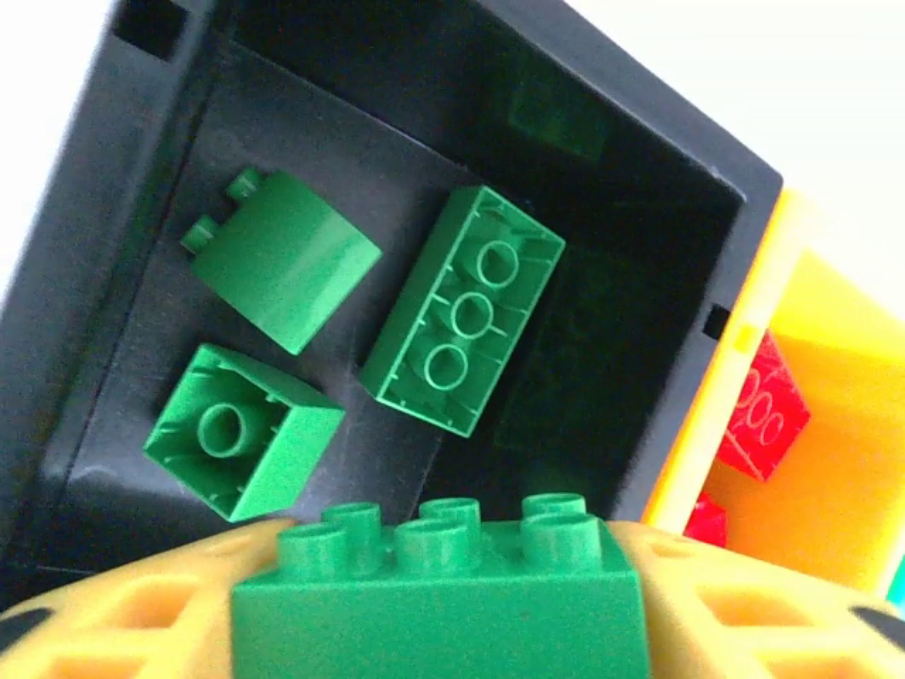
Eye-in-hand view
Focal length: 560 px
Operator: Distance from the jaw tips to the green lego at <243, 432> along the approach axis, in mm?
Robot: 42
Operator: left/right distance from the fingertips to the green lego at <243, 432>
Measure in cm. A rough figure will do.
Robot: left 5
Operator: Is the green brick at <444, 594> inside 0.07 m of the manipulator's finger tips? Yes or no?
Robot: Yes.
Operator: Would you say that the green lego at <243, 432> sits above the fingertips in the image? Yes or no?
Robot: Yes.
